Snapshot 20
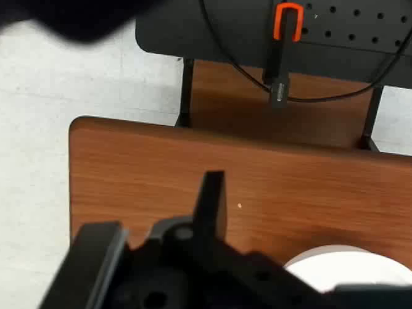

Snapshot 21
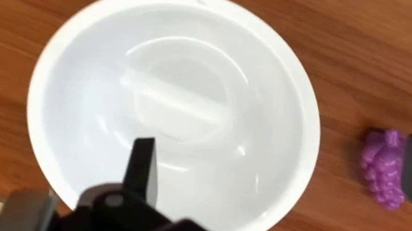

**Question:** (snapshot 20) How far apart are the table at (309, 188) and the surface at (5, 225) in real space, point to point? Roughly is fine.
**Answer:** Straight-line distance, the table at (309, 188) to the surface at (5, 225): 51 in.

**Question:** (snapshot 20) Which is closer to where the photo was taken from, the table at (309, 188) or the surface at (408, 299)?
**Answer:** Of the surface at (408, 299) and the table at (309, 188), the one nearer the lens is the surface at (408, 299).

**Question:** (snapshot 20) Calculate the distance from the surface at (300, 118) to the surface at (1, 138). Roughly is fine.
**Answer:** As the crow flies, the surface at (300, 118) to the surface at (1, 138) is 41 in.

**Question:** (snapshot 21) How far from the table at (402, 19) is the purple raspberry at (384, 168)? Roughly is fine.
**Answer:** Measured point to point, the purple raspberry at (384, 168) and the table at (402, 19) are 5 in apart.

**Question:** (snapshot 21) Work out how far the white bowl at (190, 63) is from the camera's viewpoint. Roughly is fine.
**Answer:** Relative to the camera, the white bowl at (190, 63) sits at a depth of 15 in.

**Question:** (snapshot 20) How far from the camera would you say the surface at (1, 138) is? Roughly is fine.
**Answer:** The estimated depth of the surface at (1, 138) from the camera is 57 in.

